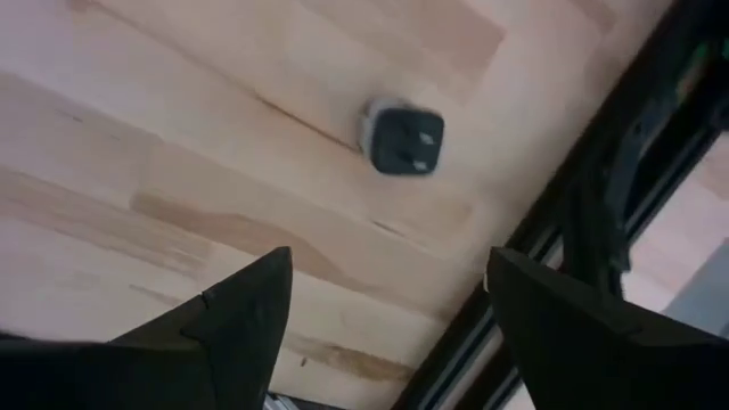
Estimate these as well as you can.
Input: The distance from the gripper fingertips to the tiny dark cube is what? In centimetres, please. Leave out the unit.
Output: 9.3
